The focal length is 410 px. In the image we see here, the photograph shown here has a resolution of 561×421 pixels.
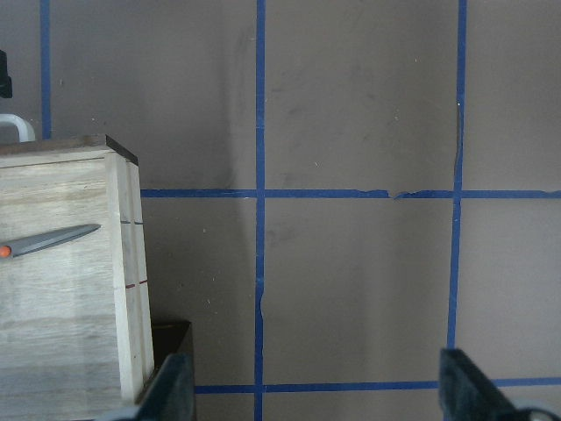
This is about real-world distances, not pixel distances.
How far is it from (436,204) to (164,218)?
1.066 feet

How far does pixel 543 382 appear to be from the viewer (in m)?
0.52

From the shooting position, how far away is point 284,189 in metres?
0.48

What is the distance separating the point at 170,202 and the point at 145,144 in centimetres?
7.2

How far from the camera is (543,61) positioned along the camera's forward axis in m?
0.48

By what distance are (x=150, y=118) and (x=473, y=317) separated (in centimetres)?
45.9

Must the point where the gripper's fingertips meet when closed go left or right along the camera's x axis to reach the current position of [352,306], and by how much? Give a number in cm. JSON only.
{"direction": "right", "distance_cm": 7.5}

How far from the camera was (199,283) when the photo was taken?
0.48m

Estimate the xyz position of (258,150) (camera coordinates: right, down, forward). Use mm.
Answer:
(-27, -72, 476)

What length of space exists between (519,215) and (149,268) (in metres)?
0.45

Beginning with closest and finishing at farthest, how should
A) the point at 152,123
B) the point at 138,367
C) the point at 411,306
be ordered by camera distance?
the point at 138,367 → the point at 152,123 → the point at 411,306

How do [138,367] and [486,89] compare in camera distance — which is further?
[486,89]

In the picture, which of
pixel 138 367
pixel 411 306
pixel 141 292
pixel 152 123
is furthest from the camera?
pixel 411 306

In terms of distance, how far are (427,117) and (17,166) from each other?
42.3 centimetres

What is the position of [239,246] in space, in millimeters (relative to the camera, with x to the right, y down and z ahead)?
(-50, 41, 484)

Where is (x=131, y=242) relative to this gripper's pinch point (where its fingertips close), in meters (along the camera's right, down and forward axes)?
(-0.138, -0.032, 0.183)

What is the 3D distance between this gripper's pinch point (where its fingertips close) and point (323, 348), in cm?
35.7

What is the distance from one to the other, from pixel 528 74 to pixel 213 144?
15.11 inches

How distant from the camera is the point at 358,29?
18.53 inches

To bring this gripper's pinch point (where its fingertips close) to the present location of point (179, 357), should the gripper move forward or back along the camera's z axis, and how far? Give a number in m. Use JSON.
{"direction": "back", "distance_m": 0.019}

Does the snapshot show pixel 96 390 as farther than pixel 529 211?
No

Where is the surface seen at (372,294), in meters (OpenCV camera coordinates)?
(0.110, 0.100, 0.496)

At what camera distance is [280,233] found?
1.592 feet

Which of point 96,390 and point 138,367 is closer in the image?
point 138,367

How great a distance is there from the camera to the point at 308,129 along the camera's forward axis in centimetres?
47.7

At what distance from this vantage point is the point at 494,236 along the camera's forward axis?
498mm

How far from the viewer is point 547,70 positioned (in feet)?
1.59
